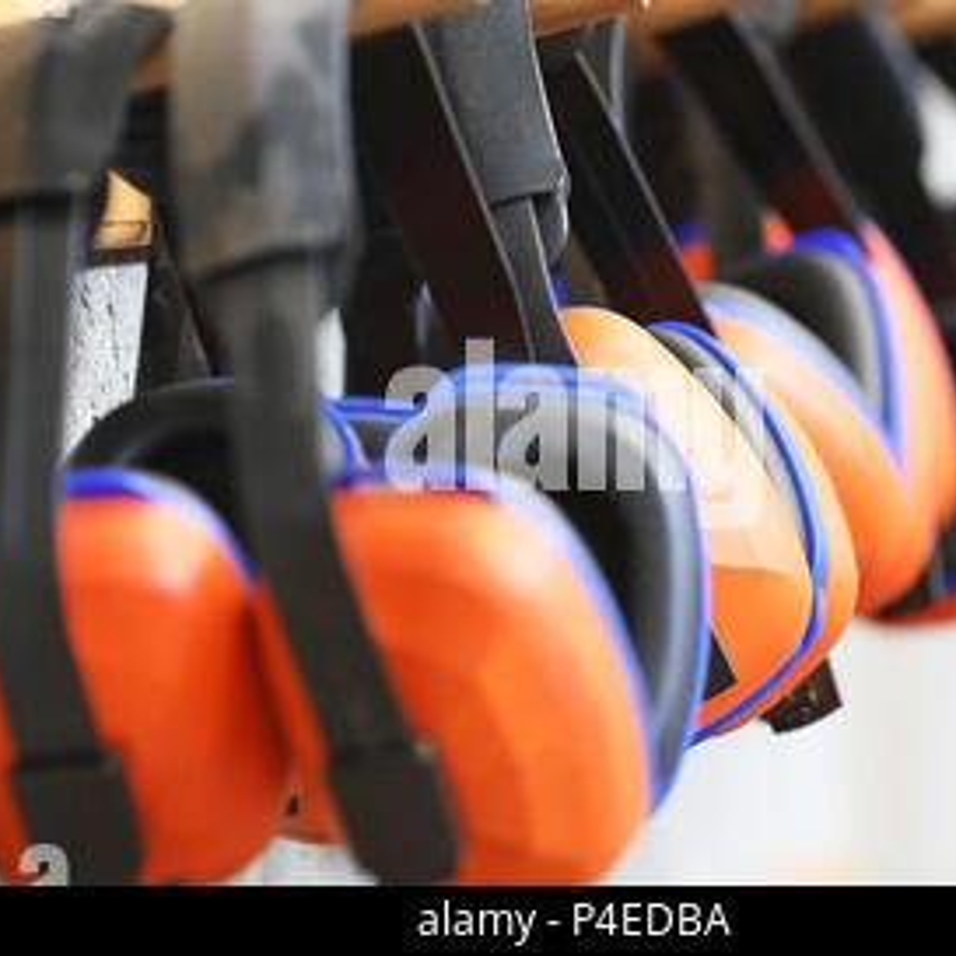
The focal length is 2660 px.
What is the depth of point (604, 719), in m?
0.523
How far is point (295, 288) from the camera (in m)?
0.518
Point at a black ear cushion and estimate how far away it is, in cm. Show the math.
Position in the image: (607, 520)
Endpoints: (516, 397), (698, 702)
Span in pixels = √((698 − 516)² + (702 − 397)²) = 355 px
Actual span ≈ 7.5 cm
Depth = focal length × actual span ÷ span in pixels = 2660 × 7.5 ÷ 355 = 56.2 cm
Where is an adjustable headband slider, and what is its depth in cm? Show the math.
Position in the image: (397, 810)
Endpoints: (362, 751), (435, 880)
Span in pixels = √((435 − 362)² + (880 − 751)²) = 148 px
Actual span ≈ 2.9 cm
Depth = focal length × actual span ÷ span in pixels = 2660 × 2.9 ÷ 148 = 52.1 cm
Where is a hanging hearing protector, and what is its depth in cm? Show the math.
Position in the image: (695, 344)
Endpoints: (562, 36), (835, 709)
Span in pixels = √((835 − 562)² + (709 − 36)²) = 726 px
Actual span ≈ 19.0 cm
Depth = focal length × actual span ÷ span in pixels = 2660 × 19.0 ÷ 726 = 69.6 cm
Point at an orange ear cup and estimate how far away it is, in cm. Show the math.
Position in the image: (726, 509)
Endpoints: (604, 309), (775, 702)
Span in pixels = √((775 − 604)² + (702 − 309)²) = 429 px
Actual span ≈ 9.9 cm
Depth = focal length × actual span ÷ span in pixels = 2660 × 9.9 ÷ 429 = 61.4 cm
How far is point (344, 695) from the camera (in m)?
0.516
